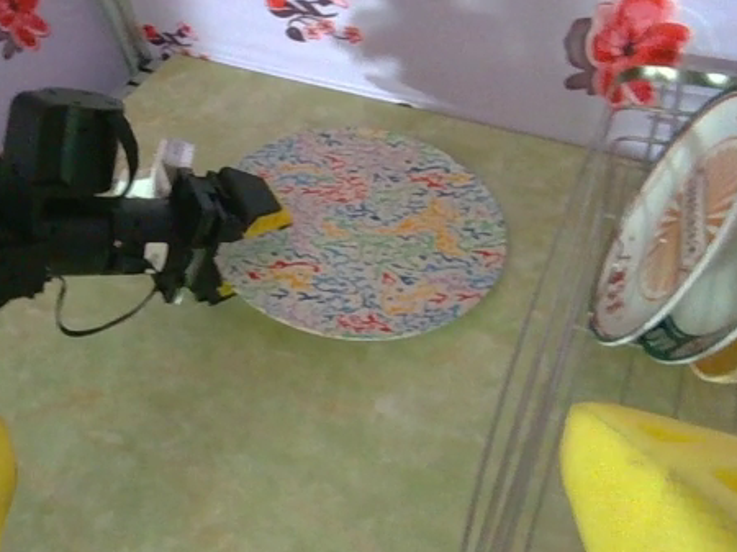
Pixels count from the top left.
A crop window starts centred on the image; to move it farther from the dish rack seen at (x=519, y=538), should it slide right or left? left
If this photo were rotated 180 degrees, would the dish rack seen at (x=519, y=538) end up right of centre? no
